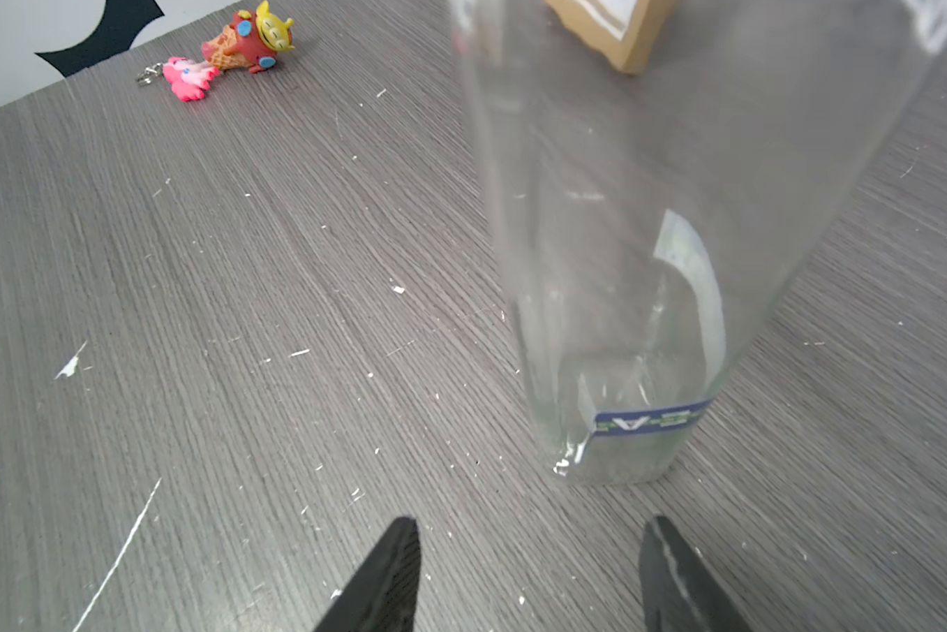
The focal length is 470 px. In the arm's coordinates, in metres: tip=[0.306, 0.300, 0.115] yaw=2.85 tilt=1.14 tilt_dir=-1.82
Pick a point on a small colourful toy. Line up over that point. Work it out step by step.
Small colourful toy: at (252, 40)
Going straight down, the gripper lands at: (572, 597)
Error right in the image ~ -0.250 m
Error up in the image ~ 0.359 m
Image right, in the arm's axes = (cos(yaw), sin(yaw)) = (cos(2.85), sin(2.85)) = (-0.958, 0.287)
Image up, in the arm's axes = (-sin(yaw), cos(yaw)) = (-0.287, -0.958)
Move = error right * image right + error up * image up = -0.250 * (-0.958, 0.287) + 0.359 * (-0.287, -0.958) = (0.136, -0.416) m
New position = tip + move = (0.306, 0.300) + (0.136, -0.416) = (0.442, -0.116) m
Distance to move = sqrt(0.136**2 + (-0.416)**2) = 0.438 m
Already lined up (within 0.02 m)? 0.438 >= 0.02, so no
